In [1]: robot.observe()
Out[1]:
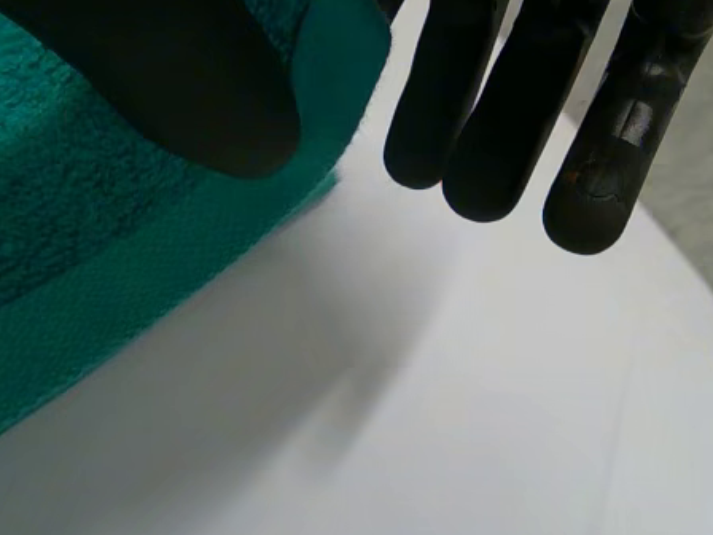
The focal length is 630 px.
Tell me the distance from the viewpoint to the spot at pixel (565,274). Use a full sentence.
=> The estimated depth of the spot at pixel (565,274) from the camera is 14.6 inches.
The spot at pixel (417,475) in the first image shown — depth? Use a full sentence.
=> Relative to the camera, the spot at pixel (417,475) in the first image shown sits at a depth of 8.3 inches.
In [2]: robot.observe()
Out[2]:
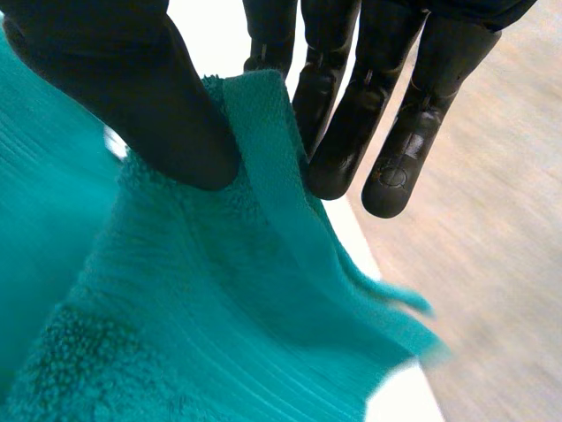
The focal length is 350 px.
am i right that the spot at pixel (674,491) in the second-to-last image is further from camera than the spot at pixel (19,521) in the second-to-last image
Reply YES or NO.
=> YES
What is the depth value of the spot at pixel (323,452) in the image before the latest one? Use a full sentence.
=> The spot at pixel (323,452) in the image before the latest one is at a depth of 7.6 inches.
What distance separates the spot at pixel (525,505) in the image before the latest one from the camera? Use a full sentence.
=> The camera is separated from the spot at pixel (525,505) in the image before the latest one by 9.5 inches.
